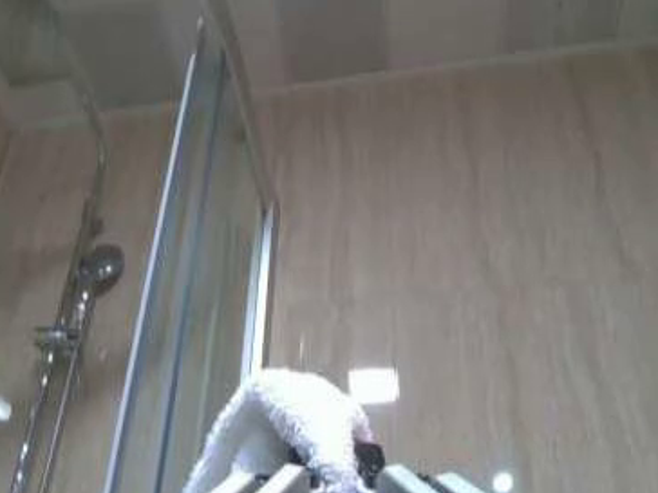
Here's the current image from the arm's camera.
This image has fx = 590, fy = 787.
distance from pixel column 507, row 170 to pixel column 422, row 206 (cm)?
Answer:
22.6
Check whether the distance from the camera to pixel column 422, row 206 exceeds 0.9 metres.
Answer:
Yes.
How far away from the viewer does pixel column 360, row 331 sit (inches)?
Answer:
52.7
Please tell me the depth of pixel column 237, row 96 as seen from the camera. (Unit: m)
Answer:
1.290
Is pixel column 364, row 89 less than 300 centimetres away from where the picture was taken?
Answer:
Yes.
